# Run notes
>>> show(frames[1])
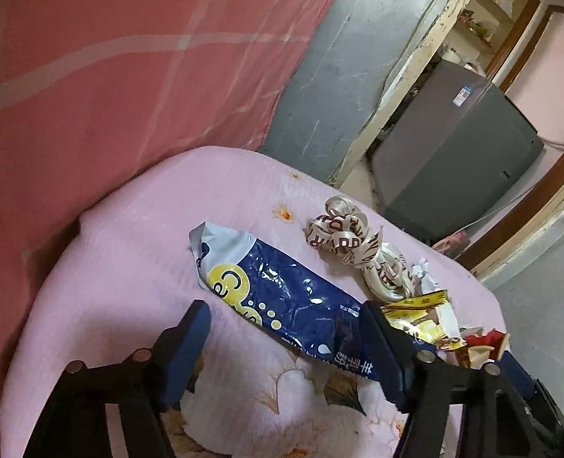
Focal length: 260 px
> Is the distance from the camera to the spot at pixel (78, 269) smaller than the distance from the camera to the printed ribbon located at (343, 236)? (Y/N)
Y
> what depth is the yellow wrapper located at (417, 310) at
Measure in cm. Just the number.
14.4
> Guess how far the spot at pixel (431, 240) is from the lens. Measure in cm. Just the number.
119.4
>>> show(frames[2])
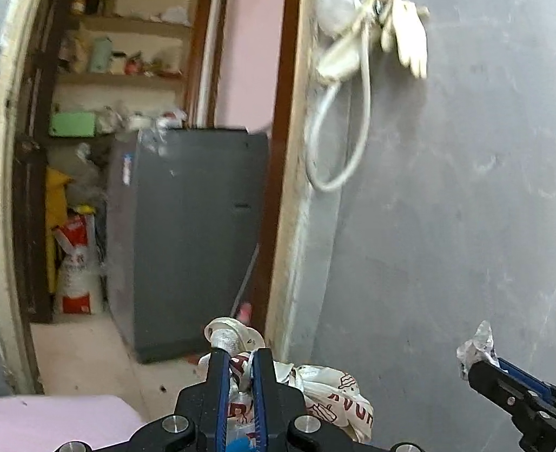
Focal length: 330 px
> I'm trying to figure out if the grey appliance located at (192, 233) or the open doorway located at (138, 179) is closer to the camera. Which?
open doorway
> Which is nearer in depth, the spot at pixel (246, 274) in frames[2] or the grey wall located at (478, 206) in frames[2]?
grey wall located at (478, 206) in frames[2]
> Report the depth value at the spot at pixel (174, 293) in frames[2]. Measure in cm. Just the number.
110.8
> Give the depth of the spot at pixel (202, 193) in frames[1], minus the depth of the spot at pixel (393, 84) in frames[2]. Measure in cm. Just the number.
-57.7
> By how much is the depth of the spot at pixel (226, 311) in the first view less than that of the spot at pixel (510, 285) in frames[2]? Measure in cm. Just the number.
38.4
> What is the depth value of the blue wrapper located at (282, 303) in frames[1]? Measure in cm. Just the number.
12.4
